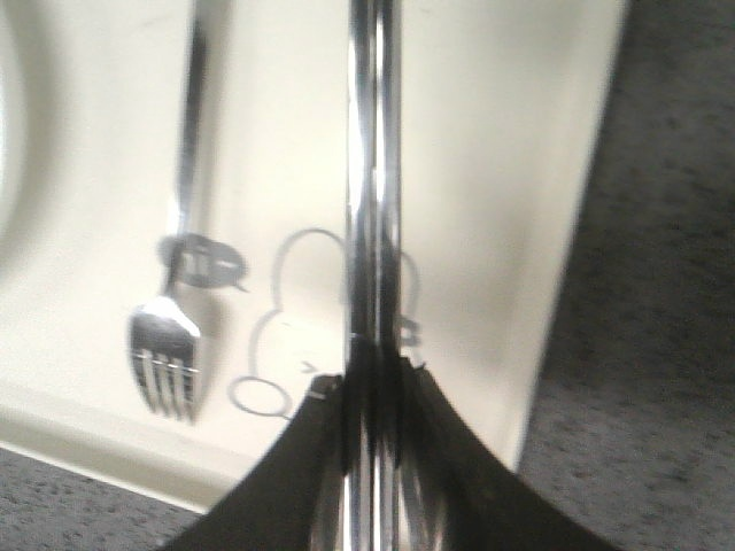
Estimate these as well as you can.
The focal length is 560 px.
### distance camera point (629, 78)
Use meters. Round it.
Around 0.16 meters

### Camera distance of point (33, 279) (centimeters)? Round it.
Around 21 centimeters

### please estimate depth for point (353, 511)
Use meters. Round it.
Around 0.11 meters

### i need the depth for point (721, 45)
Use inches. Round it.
Around 6 inches

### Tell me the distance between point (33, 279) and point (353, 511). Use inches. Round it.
Around 6 inches

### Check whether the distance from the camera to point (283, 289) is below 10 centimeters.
No

